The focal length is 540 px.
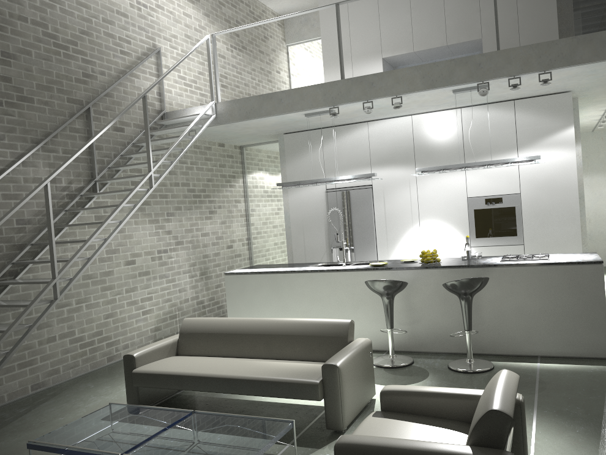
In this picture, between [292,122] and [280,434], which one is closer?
[280,434]

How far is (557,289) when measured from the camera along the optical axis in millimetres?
5505

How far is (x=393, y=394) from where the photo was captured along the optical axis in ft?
10.9

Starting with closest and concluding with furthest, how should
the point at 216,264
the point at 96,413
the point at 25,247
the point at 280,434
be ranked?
the point at 280,434, the point at 96,413, the point at 25,247, the point at 216,264

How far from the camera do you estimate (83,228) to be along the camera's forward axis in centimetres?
647

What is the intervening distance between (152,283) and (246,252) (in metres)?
2.59

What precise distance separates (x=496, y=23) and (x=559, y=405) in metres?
4.03

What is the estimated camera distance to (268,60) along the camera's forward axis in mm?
11094

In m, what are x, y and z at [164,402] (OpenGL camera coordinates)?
(-1.30, -1.65, -5.10)

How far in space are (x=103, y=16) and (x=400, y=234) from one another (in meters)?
5.02

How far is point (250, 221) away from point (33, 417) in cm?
547

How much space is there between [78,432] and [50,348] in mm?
2442

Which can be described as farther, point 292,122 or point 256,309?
point 292,122

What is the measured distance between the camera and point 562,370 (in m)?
5.13

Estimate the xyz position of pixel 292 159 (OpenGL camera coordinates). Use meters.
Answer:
(-0.16, 1.10, -8.75)

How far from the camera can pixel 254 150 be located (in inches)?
385

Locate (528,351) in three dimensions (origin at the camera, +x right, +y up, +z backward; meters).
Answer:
(2.35, -1.29, -5.65)

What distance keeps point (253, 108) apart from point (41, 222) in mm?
3007

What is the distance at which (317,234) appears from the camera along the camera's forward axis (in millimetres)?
8644

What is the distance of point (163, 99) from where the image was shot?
7.87 meters

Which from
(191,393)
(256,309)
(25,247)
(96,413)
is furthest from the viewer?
(256,309)

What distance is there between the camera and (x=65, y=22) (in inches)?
252
